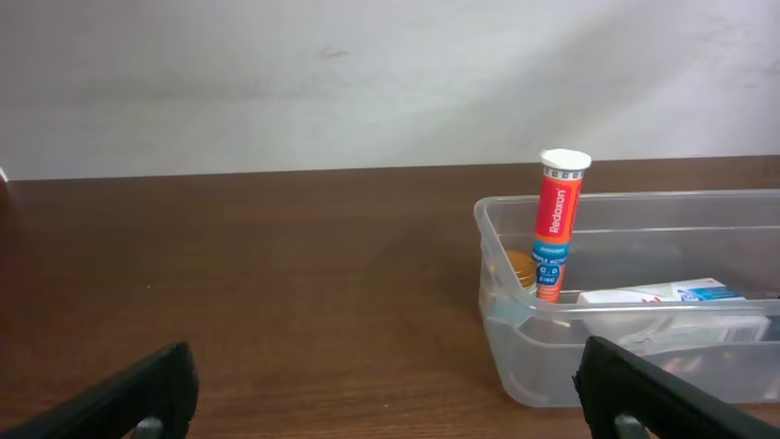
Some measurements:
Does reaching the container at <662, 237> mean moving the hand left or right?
right
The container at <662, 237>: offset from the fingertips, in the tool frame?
22.6 cm to the right, then 8.4 cm down, then 21.7 cm forward
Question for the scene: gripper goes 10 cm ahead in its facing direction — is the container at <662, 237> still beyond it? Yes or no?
yes
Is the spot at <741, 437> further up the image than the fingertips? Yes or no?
no
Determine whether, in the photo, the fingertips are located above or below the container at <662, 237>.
below
